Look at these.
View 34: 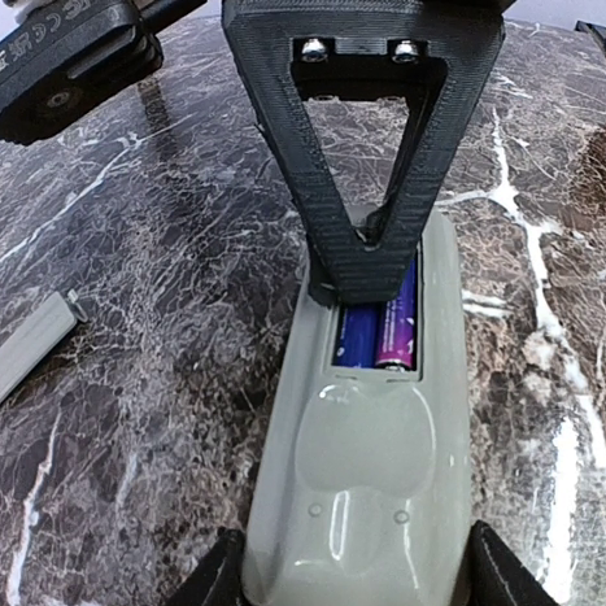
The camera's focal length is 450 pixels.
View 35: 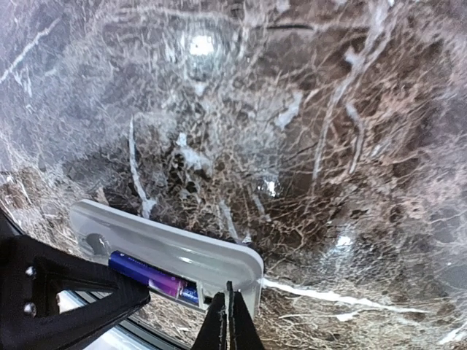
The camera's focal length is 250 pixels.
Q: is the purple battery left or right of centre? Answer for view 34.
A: right
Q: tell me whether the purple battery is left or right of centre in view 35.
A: left
